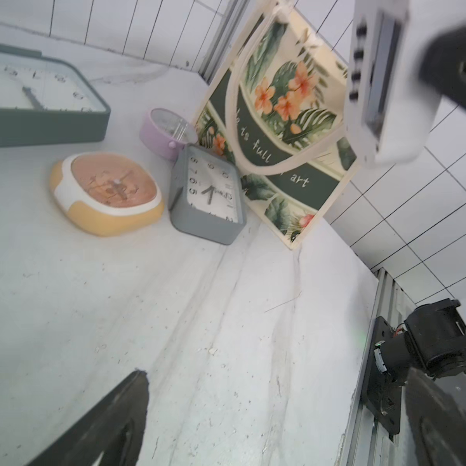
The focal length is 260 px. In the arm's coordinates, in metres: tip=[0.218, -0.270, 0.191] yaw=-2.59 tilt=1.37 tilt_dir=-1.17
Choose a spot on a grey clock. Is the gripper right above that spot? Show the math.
Grey clock: at (206, 201)
Going straight down, the gripper lands: below the picture
Offset right in the picture ≈ -0.007 m
Offset up in the picture ≈ 0.259 m
Picture right, in the arm's axes = (cos(yaw), sin(yaw)) = (cos(-2.59), sin(-2.59)) = (-0.852, -0.524)
Picture up, in the arm's axes = (-sin(yaw), cos(yaw)) = (0.524, -0.852)
Move = offset right × picture right + offset up × picture up = -0.007 × (-0.852, -0.524) + 0.259 × (0.524, -0.852) = (0.142, -0.217) m
Target = tip + move = (0.218, -0.270) + (0.142, -0.217) = (0.360, -0.487) m
Length of the move = √(0.142² + (-0.217)²) = 0.259 m
Lined up (within 0.02 m)? 0.259 ≥ 0.02, so no
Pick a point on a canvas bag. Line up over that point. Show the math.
Canvas bag: at (268, 122)
Going straight down, the gripper lands: below the picture
Offset right in the picture ≈ 0.023 m
Offset up in the picture ≈ 0.360 m
Picture right, in the arm's axes = (cos(yaw), sin(yaw)) = (cos(-2.59), sin(-2.59)) = (-0.852, -0.524)
Picture up, in the arm's axes = (-sin(yaw), cos(yaw)) = (0.524, -0.852)
Move = offset right × picture right + offset up × picture up = 0.023 × (-0.852, -0.524) + 0.360 × (0.524, -0.852) = (0.169, -0.319) m
Target = tip + move = (0.218, -0.270) + (0.169, -0.319) = (0.387, -0.589) m
Length of the move = √(0.169² + (-0.319)²) = 0.361 m
Already lined up (within 0.02 m)? 0.361 ≥ 0.02, so no
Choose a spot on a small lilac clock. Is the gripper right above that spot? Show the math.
Small lilac clock: at (167, 133)
Going straight down, the gripper lands: below the picture
Offset right in the picture ≈ -0.094 m
Offset up in the picture ≈ 0.378 m
Picture right, in the arm's axes = (cos(yaw), sin(yaw)) = (cos(-2.59), sin(-2.59)) = (-0.852, -0.524)
Picture up, in the arm's axes = (-sin(yaw), cos(yaw)) = (0.524, -0.852)
Move = offset right × picture right + offset up × picture up = -0.094 × (-0.852, -0.524) + 0.378 × (0.524, -0.852) = (0.278, -0.273) m
Target = tip + move = (0.218, -0.270) + (0.278, -0.273) = (0.496, -0.543) m
Length of the move = √(0.278² + (-0.273)²) = 0.390 m
Lined up (within 0.02 m)? 0.390 ≥ 0.02, so no
